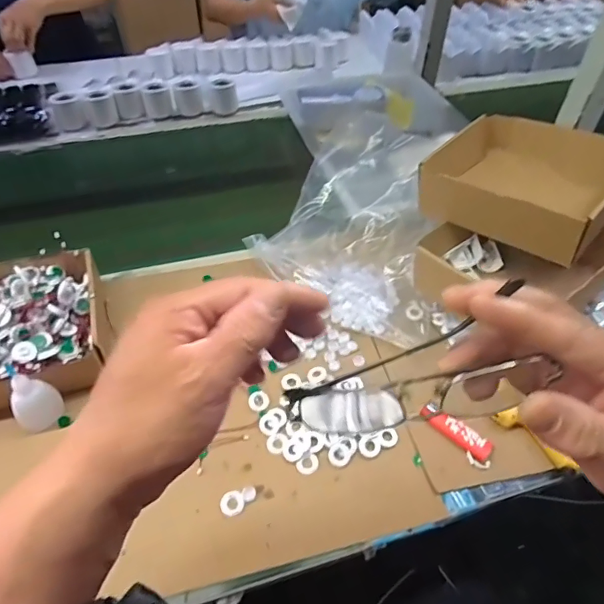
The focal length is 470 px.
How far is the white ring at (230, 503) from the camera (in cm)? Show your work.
Opposite edges: (232, 490), (232, 516)
Real size: about 2.7 cm
Size in the image = 516 - 490 = 26 px
Depth = focal length * real size / size in the image = 470 * 2.7 / 26 = 48.8 cm
